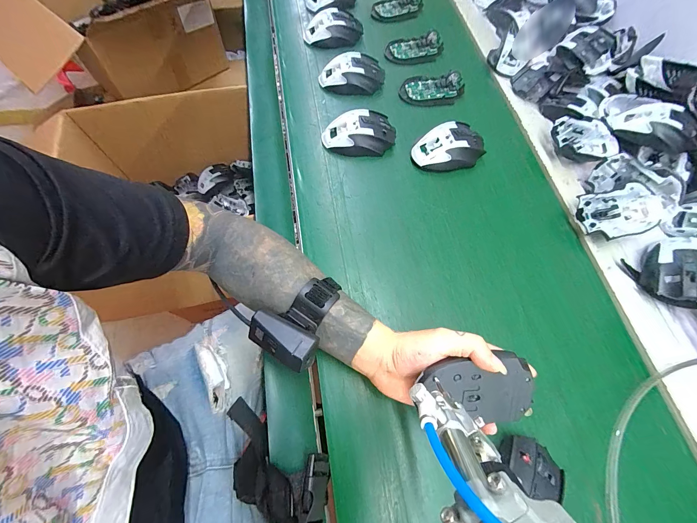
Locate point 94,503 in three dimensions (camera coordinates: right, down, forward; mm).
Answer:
(-198, 189, 234)

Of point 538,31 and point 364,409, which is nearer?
point 364,409

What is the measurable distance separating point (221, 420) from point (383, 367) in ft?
1.009

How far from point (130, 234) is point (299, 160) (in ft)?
0.956

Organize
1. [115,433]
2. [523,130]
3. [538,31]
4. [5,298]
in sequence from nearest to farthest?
[5,298], [115,433], [523,130], [538,31]

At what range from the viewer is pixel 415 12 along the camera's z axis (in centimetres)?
65.2

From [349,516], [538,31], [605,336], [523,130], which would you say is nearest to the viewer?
[349,516]

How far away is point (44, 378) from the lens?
0.618ft

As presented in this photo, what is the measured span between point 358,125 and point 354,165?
0.060 metres

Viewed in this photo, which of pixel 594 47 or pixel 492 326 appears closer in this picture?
pixel 492 326

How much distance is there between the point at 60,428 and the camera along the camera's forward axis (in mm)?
194

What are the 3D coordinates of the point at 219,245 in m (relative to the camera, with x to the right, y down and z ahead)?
(-0.135, -0.017, 0.313)

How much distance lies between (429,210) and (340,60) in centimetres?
32.1

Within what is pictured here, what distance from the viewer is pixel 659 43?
1.760 ft

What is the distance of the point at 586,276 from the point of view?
412mm

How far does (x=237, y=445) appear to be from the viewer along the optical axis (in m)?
0.468

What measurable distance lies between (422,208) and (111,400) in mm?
409

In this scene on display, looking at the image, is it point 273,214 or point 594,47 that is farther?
point 594,47

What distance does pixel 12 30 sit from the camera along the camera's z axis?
1105mm

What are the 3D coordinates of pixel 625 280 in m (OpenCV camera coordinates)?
(0.378, 0.026, 0.408)

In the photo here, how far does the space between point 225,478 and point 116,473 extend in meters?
0.222

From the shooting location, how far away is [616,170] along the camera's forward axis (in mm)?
450

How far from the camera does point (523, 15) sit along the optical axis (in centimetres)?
62.0
